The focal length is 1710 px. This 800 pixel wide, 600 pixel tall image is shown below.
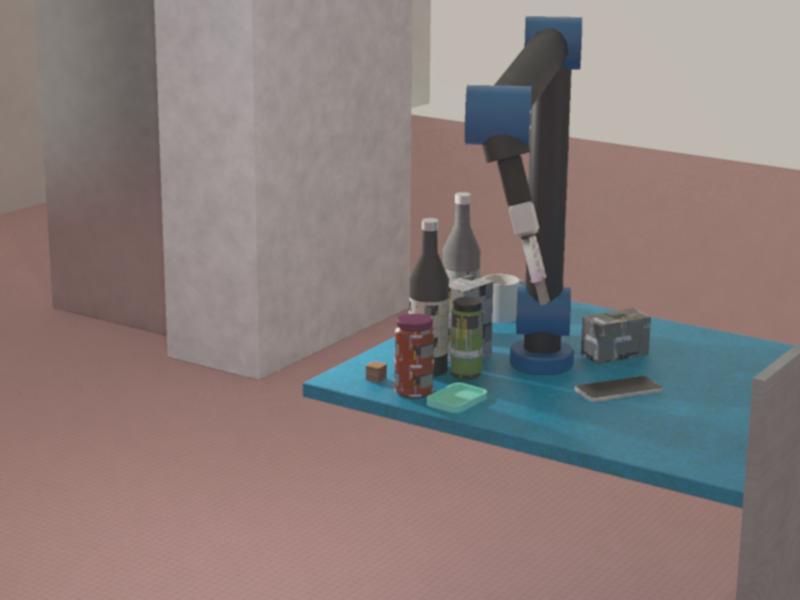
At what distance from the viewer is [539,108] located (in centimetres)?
313.4

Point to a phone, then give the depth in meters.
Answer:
(618,388), 3.202 meters

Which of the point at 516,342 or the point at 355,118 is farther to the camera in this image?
the point at 355,118

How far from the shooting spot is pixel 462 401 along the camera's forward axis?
3.148 metres

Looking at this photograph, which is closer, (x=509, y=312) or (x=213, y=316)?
(x=509, y=312)

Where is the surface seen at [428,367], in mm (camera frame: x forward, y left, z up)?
(3155, -53, -125)

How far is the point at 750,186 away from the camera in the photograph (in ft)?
23.926

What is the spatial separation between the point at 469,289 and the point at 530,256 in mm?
572

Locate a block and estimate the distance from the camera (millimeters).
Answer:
(376, 372), 3237 millimeters

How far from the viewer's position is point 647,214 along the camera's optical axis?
6.850 meters

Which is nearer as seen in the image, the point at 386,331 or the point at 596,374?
the point at 596,374

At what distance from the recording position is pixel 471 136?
107.43 inches

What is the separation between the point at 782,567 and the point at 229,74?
8.008 ft

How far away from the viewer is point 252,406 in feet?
15.926

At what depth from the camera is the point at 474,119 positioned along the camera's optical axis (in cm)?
271.0

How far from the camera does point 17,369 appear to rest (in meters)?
5.124

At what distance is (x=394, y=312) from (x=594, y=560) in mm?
1821

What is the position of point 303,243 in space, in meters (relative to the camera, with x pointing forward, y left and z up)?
(5.115, 0.289, 0.169)

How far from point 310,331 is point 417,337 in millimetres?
2127
